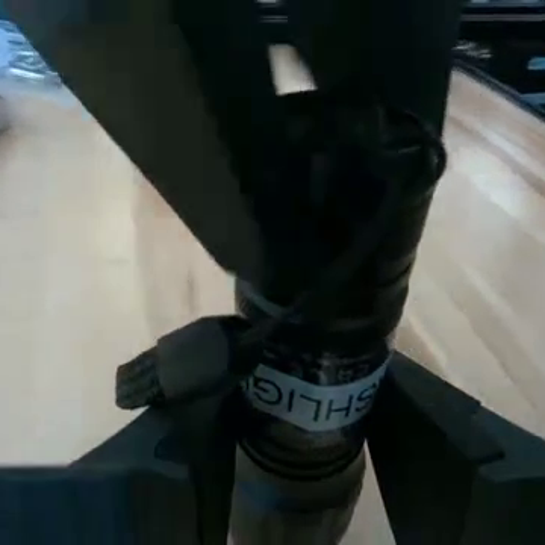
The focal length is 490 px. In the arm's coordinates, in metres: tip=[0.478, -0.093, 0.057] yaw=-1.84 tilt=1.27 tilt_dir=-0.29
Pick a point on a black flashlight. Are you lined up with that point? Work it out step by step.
Black flashlight: at (320, 364)
Going straight down, the gripper lands at: (282, 483)
Error right in the image ≈ -0.002 m
Error up in the image ≈ -0.026 m, ignoring height (the point only appears above the landing spot because of the viewpoint)
Image right, in the arm's axes = (cos(yaw), sin(yaw)) = (cos(-1.84), sin(-1.84)) = (-0.266, -0.964)
Image up, in the arm's axes = (-sin(yaw), cos(yaw)) = (0.964, -0.266)
Move = error right × image right + error up × image up = -0.002 × (-0.266, -0.964) + (-0.026) × (0.964, -0.266) = (-0.025, 0.009) m
Target = tip + move = (0.478, -0.093) + (-0.025, 0.009) = (0.453, -0.084) m
Length of the move = √((-0.025)² + 0.009²) = 0.027 m
Lined up (within 0.02 m)? 0.027 ≥ 0.02, so no
